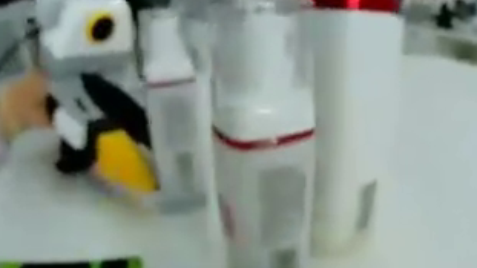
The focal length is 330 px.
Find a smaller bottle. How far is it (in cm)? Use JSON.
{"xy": [264, 98], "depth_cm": 8.7}
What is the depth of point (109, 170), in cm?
19.6
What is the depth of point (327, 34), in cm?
12.0
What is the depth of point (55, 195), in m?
0.213
